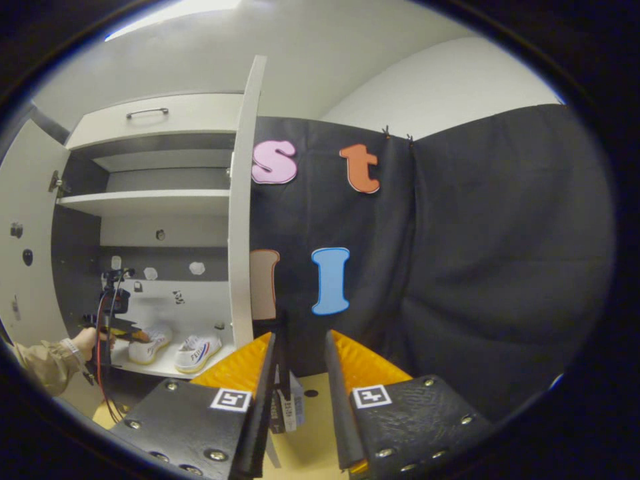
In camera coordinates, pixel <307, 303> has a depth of 750mm.
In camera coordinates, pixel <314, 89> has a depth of 1899mm.
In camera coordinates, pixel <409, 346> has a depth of 875mm.
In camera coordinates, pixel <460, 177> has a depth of 840mm.
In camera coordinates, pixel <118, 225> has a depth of 449mm.
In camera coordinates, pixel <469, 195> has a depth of 795mm.
